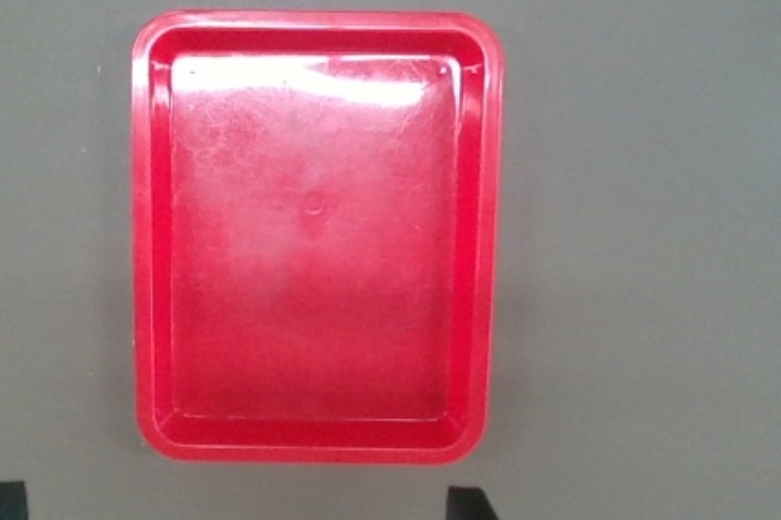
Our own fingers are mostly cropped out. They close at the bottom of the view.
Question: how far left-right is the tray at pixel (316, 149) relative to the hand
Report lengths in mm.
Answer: Right 34mm.

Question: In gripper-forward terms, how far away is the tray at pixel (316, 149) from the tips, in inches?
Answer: 15.2in.

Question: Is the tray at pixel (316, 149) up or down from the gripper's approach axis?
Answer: Up.

